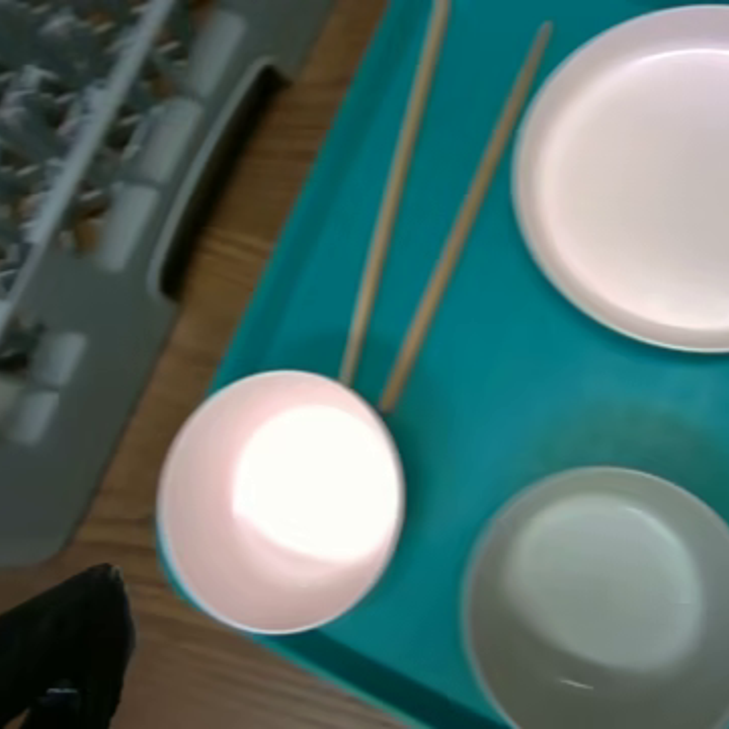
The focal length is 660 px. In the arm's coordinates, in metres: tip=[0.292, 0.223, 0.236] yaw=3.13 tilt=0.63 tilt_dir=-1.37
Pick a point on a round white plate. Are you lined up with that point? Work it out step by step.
Round white plate: pixel (711, 171)
Where the gripper would land if it went straight down: (515, 524)
Error right in the picture ≈ 0.103 m
Error up in the picture ≈ 0.177 m
Picture right, in the arm's axes = (cos(yaw), sin(yaw)) = (cos(3.13), sin(3.13)) = (-1.000, 0.012)
Picture up, in the arm's axes = (-sin(yaw), cos(yaw)) = (-0.012, -1.000)
Move = error right · picture right + error up · picture up = 0.103 · (-1.000, 0.012) + 0.177 · (-0.012, -1.000) = (-0.105, -0.176) m
New position = tip + move = (0.292, 0.223) + (-0.105, -0.176) = (0.187, 0.047) m
Distance to move = √((-0.105)² + (-0.176)²) = 0.205 m
Lined up (within 0.02 m)? 0.205 ≥ 0.02, so no
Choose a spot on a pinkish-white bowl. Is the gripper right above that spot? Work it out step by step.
Pinkish-white bowl: pixel (288, 497)
Where the gripper would land if it went straight down: (515, 524)
Error right in the picture ≈ -0.115 m
Error up in the picture ≈ 0.011 m
Picture right, in the arm's axes = (cos(yaw), sin(yaw)) = (cos(3.13), sin(3.13)) = (-1.000, 0.012)
Picture up, in the arm's axes = (-sin(yaw), cos(yaw)) = (-0.012, -1.000)
Move = error right · picture right + error up · picture up = -0.115 · (-1.000, 0.012) + 0.011 · (-0.012, -1.000) = (0.115, -0.012) m
New position = tip + move = (0.292, 0.223) + (0.115, -0.012) = (0.407, 0.211) m
Distance to move = √(0.115² + (-0.012)²) = 0.116 m
Lined up (within 0.02 m)? 0.116 ≥ 0.02, so no
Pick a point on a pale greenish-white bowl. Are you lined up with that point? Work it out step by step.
Pale greenish-white bowl: pixel (610, 596)
Where the gripper would land if it went straight down: (515, 524)
Error right in the picture ≈ 0.043 m
Error up in the picture ≈ -0.032 m
Picture right, in the arm's axes = (cos(yaw), sin(yaw)) = (cos(3.13), sin(3.13)) = (-1.000, 0.012)
Picture up, in the arm's axes = (-sin(yaw), cos(yaw)) = (-0.012, -1.000)
Move = error right · picture right + error up · picture up = 0.043 · (-1.000, 0.012) + (-0.032) · (-0.012, -1.000) = (-0.043, 0.033) m
New position = tip + move = (0.292, 0.223) + (-0.043, 0.033) = (0.249, 0.256) m
Distance to move = √((-0.043)² + 0.033²) = 0.054 m
Lined up (within 0.02 m)? 0.054 ≥ 0.02, so no
